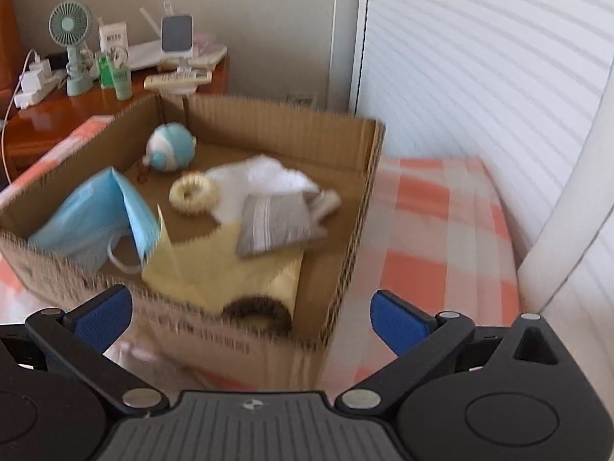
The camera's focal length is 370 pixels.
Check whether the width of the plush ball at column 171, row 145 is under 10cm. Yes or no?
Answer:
Yes
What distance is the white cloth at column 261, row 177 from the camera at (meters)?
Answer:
Approx. 0.346m
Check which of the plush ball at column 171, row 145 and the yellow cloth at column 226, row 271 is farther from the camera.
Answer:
The plush ball
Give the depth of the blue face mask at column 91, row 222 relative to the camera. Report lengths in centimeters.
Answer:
Approx. 26.7cm
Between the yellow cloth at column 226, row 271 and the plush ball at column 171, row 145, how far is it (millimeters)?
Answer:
Approx. 143mm
